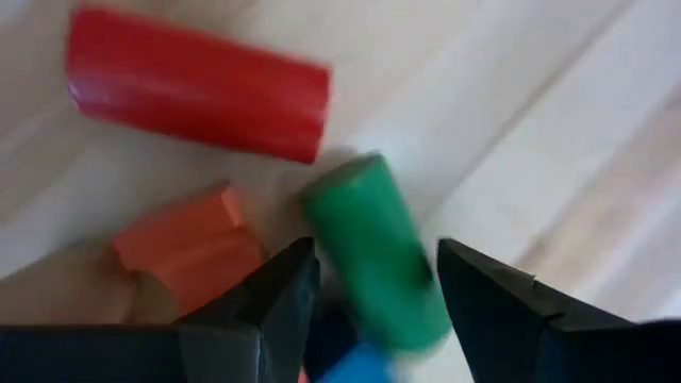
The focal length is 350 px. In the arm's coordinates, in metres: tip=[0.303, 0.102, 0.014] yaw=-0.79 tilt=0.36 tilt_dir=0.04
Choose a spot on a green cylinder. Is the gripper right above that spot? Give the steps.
Green cylinder: at (353, 202)
Going straight down, the gripper lands at: (379, 253)
Gap right in the picture ≈ -0.011 m
Gap up in the picture ≈ 0.018 m
Picture right, in the arm's axes = (cos(yaw), sin(yaw)) = (cos(-0.79), sin(-0.79)) = (0.704, -0.710)
Picture up, in the arm's axes = (-sin(yaw), cos(yaw)) = (0.710, 0.704)
Move = gap right × picture right + gap up × picture up = -0.011 × (0.704, -0.710) + 0.018 × (0.710, 0.704) = (0.005, 0.020) m
Goal = tip + move = (0.303, 0.102) + (0.005, 0.020) = (0.308, 0.122) m
Length of the move = √(0.005² + 0.020²) = 0.021 m
Lined up (within 0.02 m)? 0.021 ≥ 0.02, so no
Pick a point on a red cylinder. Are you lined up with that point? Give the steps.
Red cylinder: at (164, 79)
Going straight down, the gripper lands at: (379, 253)
Gap right in the picture ≈ -0.059 m
Gap up in the picture ≈ 0.049 m
Picture right, in the arm's axes = (cos(yaw), sin(yaw)) = (cos(-0.79), sin(-0.79)) = (0.704, -0.710)
Picture up, in the arm's axes = (-sin(yaw), cos(yaw)) = (0.710, 0.704)
Move = gap right × picture right + gap up × picture up = -0.059 × (0.704, -0.710) + 0.049 × (0.710, 0.704) = (-0.007, 0.076) m
Goal = tip + move = (0.303, 0.102) + (-0.007, 0.076) = (0.296, 0.178) m
Length of the move = √((-0.007)² + 0.076²) = 0.076 m
Lined up (within 0.02 m)? 0.076 ≥ 0.02, so no
